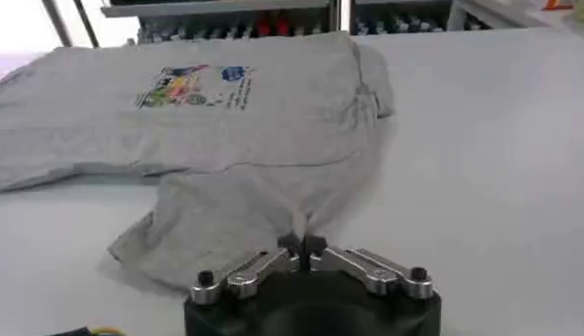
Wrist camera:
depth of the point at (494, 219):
24.2 centimeters.
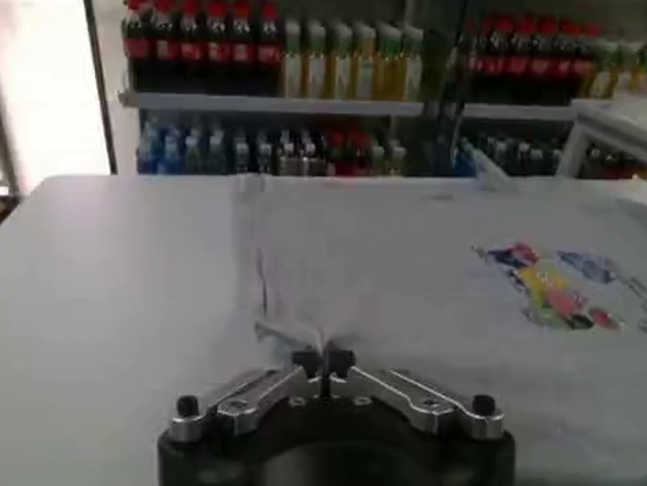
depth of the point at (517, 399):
32.4 centimeters.
